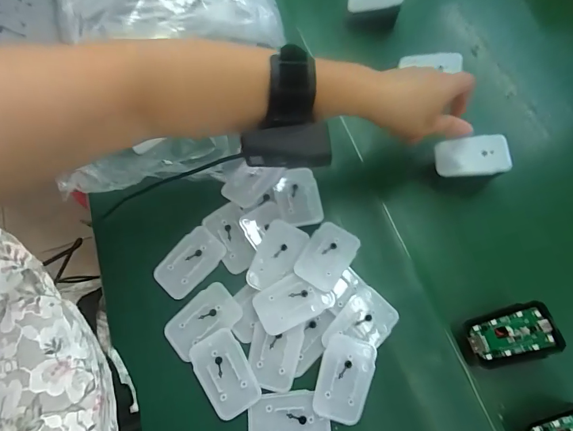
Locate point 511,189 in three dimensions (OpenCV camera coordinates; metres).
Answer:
(0.453, -0.052, 0.716)

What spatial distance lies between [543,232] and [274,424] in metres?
0.647

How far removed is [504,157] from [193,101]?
30.1 centimetres

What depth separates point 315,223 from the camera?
1.172 ft

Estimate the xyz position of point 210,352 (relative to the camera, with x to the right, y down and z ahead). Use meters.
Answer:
(-0.069, 0.124, 0.323)

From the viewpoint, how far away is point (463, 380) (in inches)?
15.49

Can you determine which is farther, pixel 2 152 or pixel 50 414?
pixel 2 152

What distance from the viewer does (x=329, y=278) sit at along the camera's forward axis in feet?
1.096

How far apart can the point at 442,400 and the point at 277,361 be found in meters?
0.207

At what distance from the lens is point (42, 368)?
18.4 centimetres

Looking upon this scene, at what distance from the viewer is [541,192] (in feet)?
2.287

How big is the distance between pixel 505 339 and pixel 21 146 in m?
0.408

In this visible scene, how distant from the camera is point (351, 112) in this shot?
0.299m

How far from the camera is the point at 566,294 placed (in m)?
0.651

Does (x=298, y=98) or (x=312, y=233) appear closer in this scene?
(x=298, y=98)

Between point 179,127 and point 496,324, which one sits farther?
point 496,324

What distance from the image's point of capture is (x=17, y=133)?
0.763 feet

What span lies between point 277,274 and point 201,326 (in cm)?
8.6

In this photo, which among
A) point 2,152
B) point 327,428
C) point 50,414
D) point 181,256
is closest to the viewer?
point 50,414

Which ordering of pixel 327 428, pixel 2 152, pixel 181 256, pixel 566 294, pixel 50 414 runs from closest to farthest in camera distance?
1. pixel 50 414
2. pixel 2 152
3. pixel 327 428
4. pixel 181 256
5. pixel 566 294

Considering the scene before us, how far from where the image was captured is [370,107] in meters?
0.294

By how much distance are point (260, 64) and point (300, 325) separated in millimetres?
222

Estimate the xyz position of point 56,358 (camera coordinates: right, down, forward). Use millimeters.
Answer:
(-122, 76, 189)
